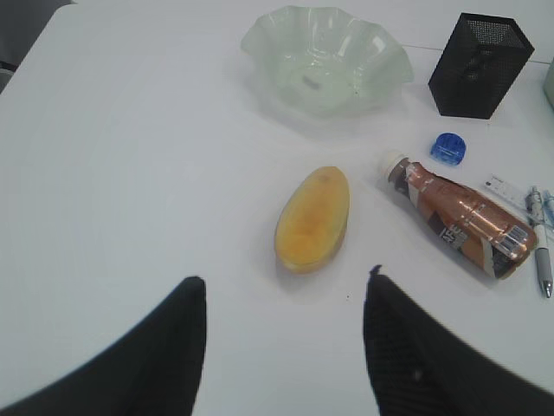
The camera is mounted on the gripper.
> Find: distance between gripper tips and the bottle at x=473, y=225. (in mm)
333
